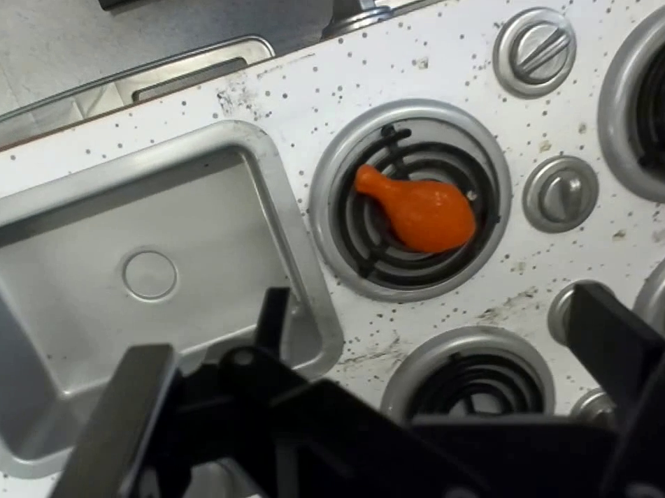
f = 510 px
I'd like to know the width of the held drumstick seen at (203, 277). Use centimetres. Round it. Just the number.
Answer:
not found
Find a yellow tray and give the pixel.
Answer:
no yellow tray in view
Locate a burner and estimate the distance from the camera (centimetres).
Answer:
(437, 158), 32 cm
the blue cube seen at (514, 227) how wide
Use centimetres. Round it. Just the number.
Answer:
not in the image
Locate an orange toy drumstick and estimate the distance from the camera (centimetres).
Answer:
(429, 214), 31 cm
